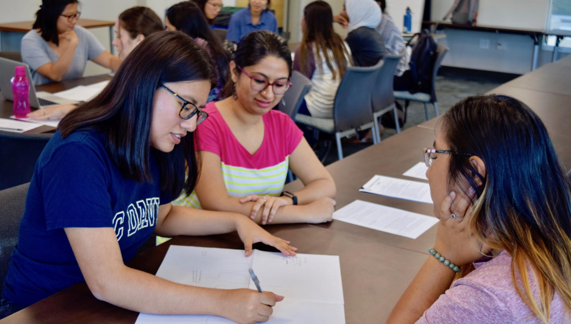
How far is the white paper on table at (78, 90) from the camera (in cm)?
289.1
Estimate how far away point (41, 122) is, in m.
2.336
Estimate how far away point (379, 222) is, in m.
1.556
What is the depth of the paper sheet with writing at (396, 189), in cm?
179.8
